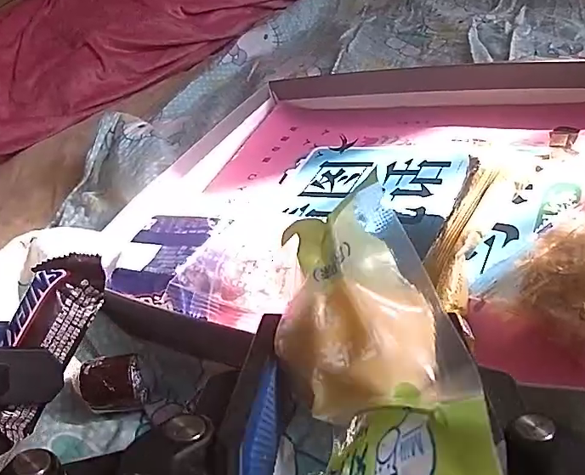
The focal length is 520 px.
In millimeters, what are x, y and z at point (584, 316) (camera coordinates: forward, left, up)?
(150, -94, -28)

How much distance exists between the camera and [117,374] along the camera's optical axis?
0.225 metres

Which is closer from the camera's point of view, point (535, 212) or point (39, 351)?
point (39, 351)

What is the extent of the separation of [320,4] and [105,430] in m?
0.595

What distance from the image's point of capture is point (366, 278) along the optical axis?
102 millimetres

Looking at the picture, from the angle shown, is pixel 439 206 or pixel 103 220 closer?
pixel 439 206

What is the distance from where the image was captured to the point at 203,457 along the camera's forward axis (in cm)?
8.1

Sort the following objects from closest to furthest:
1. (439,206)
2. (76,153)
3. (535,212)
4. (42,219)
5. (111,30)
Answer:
(535,212) < (439,206) < (42,219) < (76,153) < (111,30)

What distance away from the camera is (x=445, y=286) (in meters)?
0.182

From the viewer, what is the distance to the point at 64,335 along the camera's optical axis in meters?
0.171

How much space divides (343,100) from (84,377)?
0.871 ft

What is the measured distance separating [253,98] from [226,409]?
333mm

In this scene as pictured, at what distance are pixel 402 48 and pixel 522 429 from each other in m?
0.448

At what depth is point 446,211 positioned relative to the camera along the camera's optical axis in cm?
25.3

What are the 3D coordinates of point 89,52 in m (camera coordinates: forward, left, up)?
(0.657, 0.289, 0.248)

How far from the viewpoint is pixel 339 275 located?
104 millimetres

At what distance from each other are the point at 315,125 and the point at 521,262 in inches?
9.07

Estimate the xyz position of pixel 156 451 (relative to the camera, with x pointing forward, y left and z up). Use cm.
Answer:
(7.9, 2.3, -3.5)

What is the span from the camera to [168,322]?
226mm

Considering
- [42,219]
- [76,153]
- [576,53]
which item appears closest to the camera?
[576,53]

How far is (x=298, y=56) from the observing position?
536 mm

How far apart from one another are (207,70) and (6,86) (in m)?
0.329

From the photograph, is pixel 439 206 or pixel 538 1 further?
pixel 538 1
